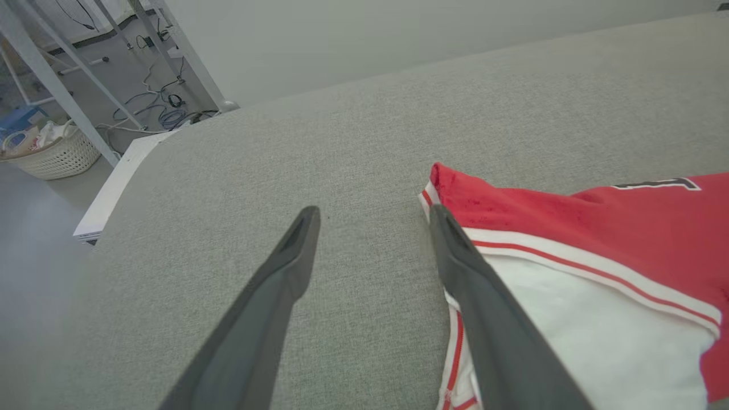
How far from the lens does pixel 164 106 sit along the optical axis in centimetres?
127.9

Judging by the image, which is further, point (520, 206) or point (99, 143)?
point (99, 143)

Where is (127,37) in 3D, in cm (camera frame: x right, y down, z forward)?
(-181.7, -121.3, 204.0)

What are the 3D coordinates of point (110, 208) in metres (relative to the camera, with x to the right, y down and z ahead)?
(-0.591, 0.032, 0.626)

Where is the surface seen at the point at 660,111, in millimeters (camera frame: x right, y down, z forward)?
(296, -84, 264)

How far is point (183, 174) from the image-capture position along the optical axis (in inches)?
13.38

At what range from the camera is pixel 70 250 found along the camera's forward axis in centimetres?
83.8

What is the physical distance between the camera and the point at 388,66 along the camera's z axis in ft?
2.072

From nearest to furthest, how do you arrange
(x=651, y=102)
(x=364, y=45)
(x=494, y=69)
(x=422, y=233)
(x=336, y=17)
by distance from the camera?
(x=422, y=233) → (x=651, y=102) → (x=494, y=69) → (x=336, y=17) → (x=364, y=45)

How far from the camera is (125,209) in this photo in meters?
0.335

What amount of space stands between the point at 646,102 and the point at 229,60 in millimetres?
707

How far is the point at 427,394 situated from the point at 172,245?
26.2cm

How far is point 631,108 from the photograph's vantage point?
0.895 ft

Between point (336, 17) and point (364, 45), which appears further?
point (364, 45)

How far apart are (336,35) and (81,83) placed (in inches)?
84.49

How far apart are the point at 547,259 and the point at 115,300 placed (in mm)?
356

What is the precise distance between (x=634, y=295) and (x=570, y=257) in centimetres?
3.9

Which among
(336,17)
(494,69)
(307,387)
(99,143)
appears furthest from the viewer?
(99,143)

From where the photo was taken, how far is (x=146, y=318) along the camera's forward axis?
0.747 feet

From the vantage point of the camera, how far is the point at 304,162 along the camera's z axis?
0.996ft

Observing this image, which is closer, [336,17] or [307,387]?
[307,387]

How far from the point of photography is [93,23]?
1832 millimetres

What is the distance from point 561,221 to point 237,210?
0.917 ft
